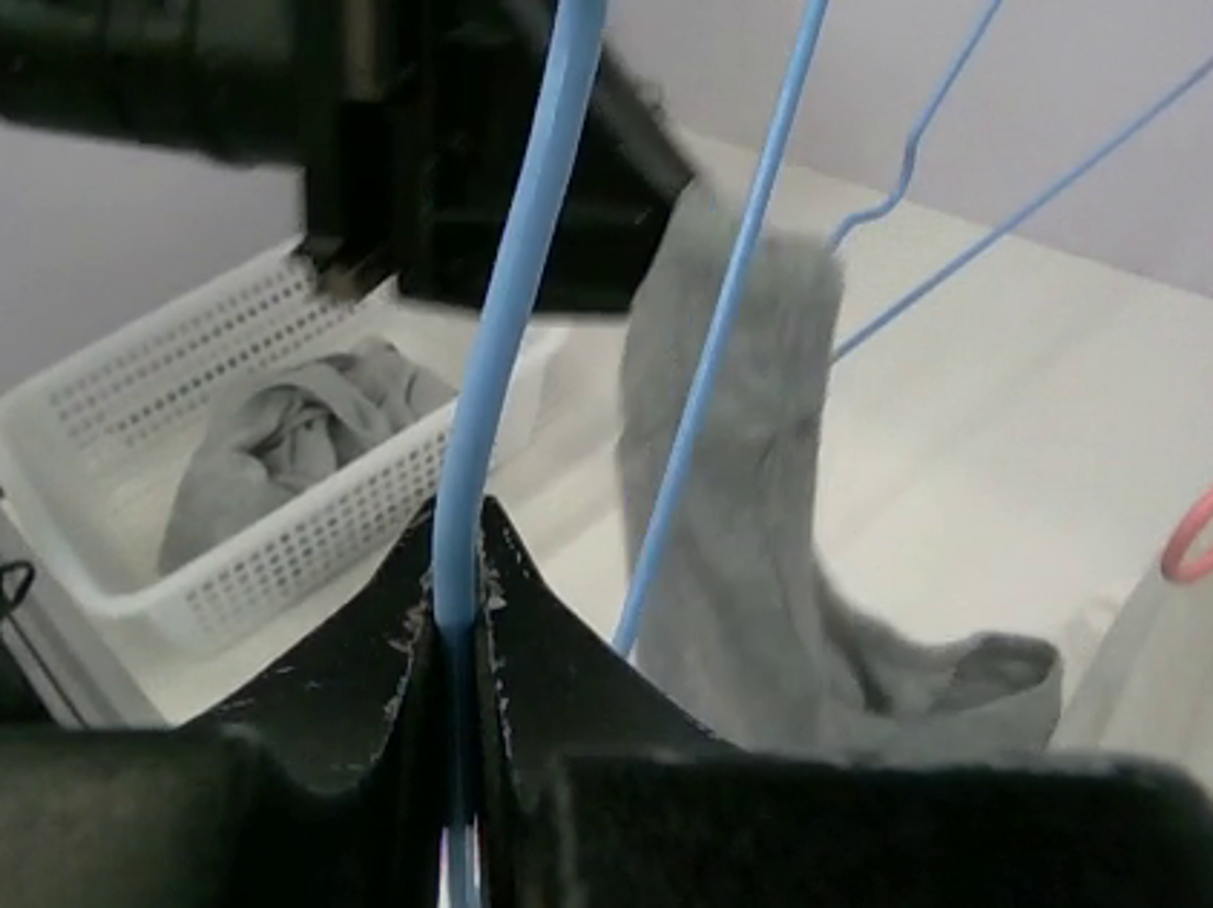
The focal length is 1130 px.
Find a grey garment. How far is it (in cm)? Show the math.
Pixel: (317, 415)
Endpoints: (173, 502), (407, 357)
Apparent span = √((407 − 173)² + (502 − 357)²) = 275 px
Actual span ≈ 18.8 cm
Distance from the camera = focal length × actual span ÷ apparent span = 1130 × 18.8 ÷ 275 = 77.3 cm
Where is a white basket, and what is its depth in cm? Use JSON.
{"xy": [93, 438], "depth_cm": 82.1}
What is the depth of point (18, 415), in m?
0.77
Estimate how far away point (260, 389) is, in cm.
76.2
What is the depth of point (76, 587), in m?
0.63
